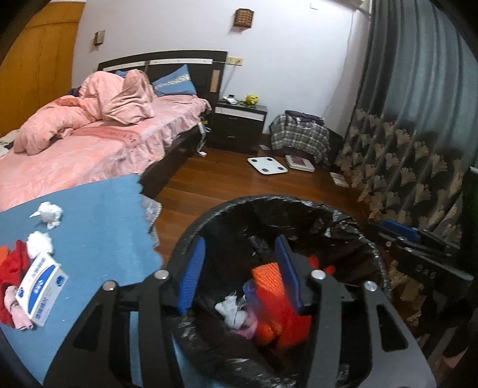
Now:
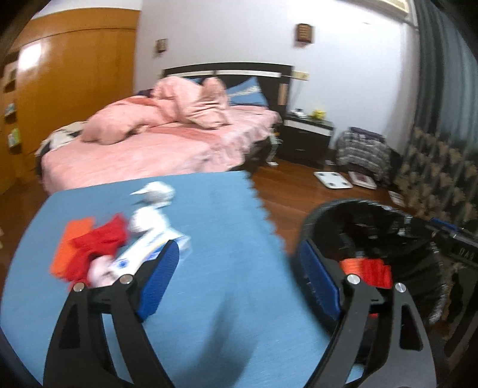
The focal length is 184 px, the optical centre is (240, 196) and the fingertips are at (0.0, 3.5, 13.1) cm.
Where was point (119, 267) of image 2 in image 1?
[19, 296]
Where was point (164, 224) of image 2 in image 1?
[47, 249]
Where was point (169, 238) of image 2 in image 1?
[47, 265]
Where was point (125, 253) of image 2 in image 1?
[22, 282]
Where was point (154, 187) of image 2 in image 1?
[44, 208]
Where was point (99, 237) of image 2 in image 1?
[7, 267]
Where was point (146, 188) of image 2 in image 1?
[38, 209]
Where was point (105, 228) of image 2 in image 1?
[11, 257]
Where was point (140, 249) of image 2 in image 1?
[29, 278]
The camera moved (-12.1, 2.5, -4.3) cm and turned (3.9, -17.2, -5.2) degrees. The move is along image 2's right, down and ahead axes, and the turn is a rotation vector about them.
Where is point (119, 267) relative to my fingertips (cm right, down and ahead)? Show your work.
Match in image 1: (19, 296)
Lens distortion: too large to triangulate
Depth: about 18.1 cm
Right of the camera: about -15.2 cm
Down from the camera: about 8.9 cm
From the fingertips = (right, down, depth) - fingertips = (-15.2, 8.9, 18.1) - (0.0, 3.5, 13.1) = (-15.2, 5.4, 5.0) cm
Is that point where the fingertips would close? no
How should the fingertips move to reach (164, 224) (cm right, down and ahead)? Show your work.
Match in image 1: (47, 249)
Lens distortion: too large to triangulate
Depth: about 26.9 cm
Right of the camera: about -11.9 cm
Down from the camera: about 4.4 cm
From the fingertips = (right, down, depth) - fingertips = (-11.9, 4.4, 26.9) - (0.0, 3.5, 13.1) = (-11.9, 0.9, 13.8) cm
Is that point where the fingertips would close? no
